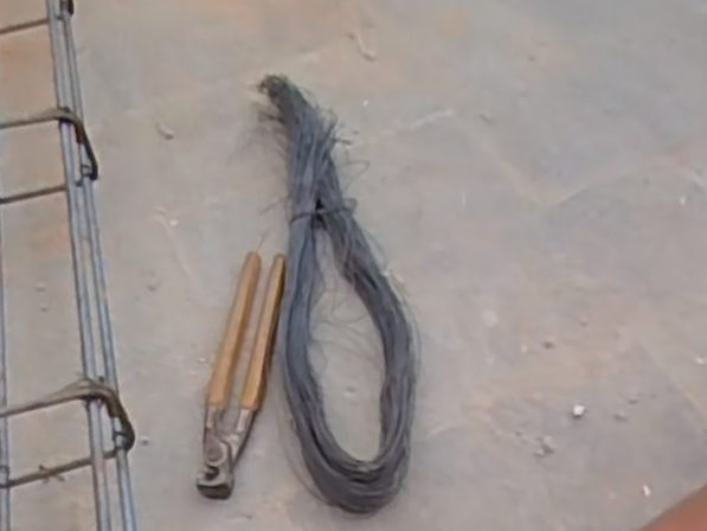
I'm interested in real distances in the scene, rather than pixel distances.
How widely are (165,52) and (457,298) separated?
43.1 centimetres

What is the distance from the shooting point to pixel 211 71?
920mm

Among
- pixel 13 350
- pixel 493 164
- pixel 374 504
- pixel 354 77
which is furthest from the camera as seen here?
pixel 354 77

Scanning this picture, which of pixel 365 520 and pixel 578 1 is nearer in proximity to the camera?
pixel 365 520

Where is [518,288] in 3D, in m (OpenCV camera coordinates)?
(0.134, 0.019, 0.733)

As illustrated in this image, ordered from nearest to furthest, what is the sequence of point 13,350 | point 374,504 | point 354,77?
1. point 374,504
2. point 13,350
3. point 354,77

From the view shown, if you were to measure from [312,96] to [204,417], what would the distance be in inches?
13.90

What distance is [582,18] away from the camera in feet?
3.12

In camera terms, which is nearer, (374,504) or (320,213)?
(374,504)

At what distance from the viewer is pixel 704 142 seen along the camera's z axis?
83.6 cm

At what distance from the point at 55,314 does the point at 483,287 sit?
1.171 ft

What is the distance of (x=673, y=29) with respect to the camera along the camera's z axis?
3.125ft

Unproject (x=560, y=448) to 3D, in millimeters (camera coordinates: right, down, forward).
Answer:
(149, 132, 644)

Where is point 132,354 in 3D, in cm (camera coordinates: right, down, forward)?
(-17.6, 7.1, 70.5)

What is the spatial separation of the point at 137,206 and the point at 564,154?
1.280 ft

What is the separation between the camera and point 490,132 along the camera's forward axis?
2.802 ft

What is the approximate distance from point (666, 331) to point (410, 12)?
44.7 cm

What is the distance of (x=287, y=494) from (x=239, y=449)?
0.05 metres

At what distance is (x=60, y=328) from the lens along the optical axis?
0.73 metres

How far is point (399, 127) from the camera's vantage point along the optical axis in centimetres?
87.5

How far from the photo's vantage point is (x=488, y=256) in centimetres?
76.0

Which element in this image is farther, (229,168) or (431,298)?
(229,168)

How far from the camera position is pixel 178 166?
2.768 feet
